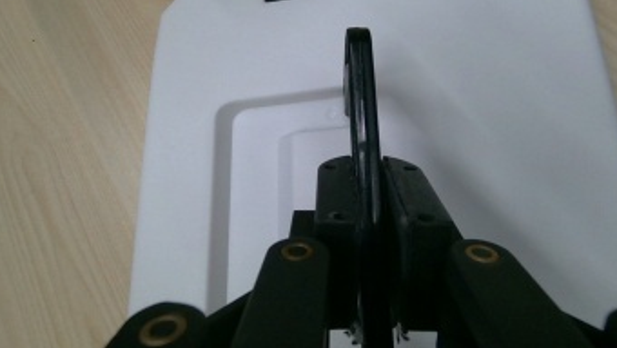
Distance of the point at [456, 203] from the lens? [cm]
11.4 centimeters
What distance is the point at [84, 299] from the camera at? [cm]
18.6 centimeters
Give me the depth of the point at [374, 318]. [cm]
8.0 centimeters
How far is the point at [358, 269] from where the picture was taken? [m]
0.078 meters
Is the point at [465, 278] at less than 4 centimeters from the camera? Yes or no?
no
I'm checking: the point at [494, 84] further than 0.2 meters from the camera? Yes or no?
no
